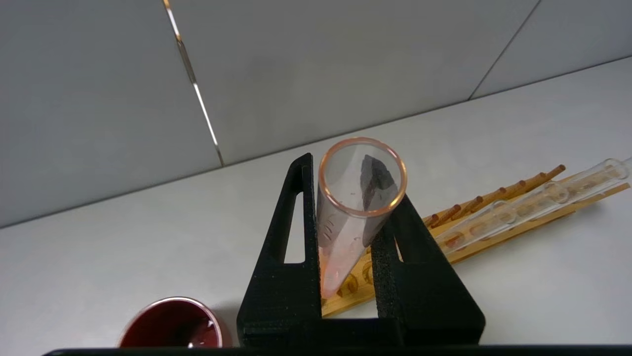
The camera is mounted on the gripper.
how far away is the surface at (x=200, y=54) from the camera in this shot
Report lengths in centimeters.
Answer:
27.8 centimeters
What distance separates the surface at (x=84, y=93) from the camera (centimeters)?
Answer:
26.9 centimeters
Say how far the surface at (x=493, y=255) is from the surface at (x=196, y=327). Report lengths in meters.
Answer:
0.358 meters
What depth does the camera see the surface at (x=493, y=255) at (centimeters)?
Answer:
39.5 centimeters
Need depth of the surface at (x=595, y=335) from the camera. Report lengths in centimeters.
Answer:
35.5 centimeters
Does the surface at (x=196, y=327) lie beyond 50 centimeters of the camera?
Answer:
No
